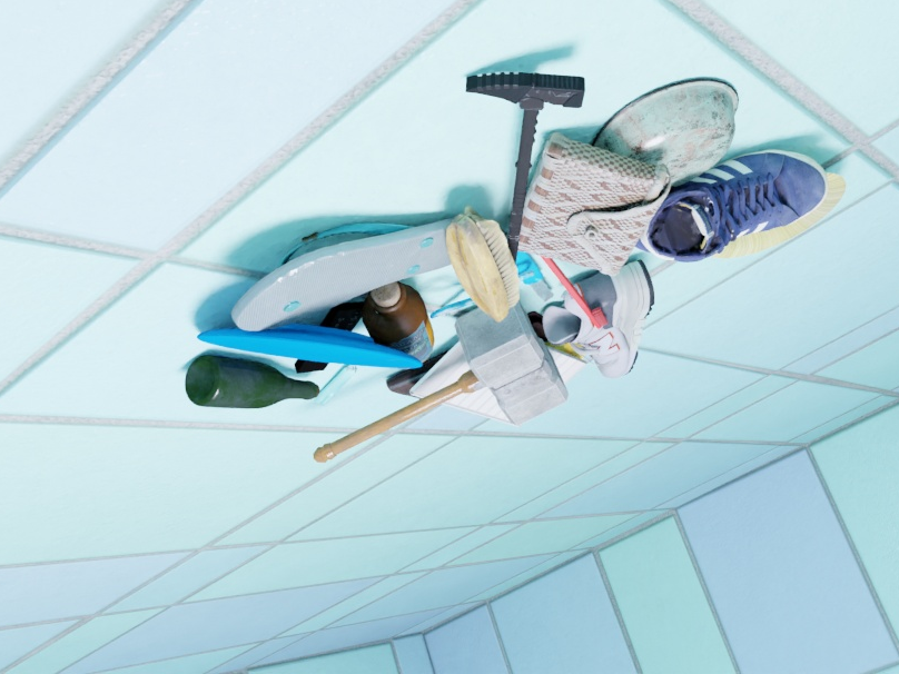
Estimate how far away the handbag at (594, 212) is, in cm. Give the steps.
Edge pixels: (529, 186), (649, 225)
Physical size across the view ≈ 12.5 cm
Apparent size = √((649 - 529)² + (225 - 186)²) = 126 px
Focal length ≈ 1020 px
Distance from the camera = focal length × physical size / apparent size = 1020 × 12.5 / 126 = 101.2 cm
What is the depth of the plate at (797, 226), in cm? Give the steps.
Edge pixels: (725, 258), (840, 175)
Physical size across the view ≈ 17.1 cm
Apparent size = √((840 - 725)² + (258 - 175)²) = 142 px
Distance from the camera = focal length × physical size / apparent size = 1020 × 17.1 / 142 = 122.8 cm
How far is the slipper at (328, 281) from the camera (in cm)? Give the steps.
Edge pixels: (231, 311), (445, 236)
Physical size across the view ≈ 21.7 cm
Apparent size = √((445 - 231)² + (311 - 236)²) = 227 px
Distance from the camera = focal length × physical size / apparent size = 1020 × 21.7 / 227 = 97.5 cm
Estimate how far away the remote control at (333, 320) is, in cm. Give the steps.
Edge pixels: (355, 300), (302, 373)
Physical size across the view ≈ 10.2 cm
Apparent size = √((355 - 302)² + (373 - 300)²) = 90 px
Distance from the camera = focal length × physical size / apparent size = 1020 × 10.2 / 90 = 115.6 cm
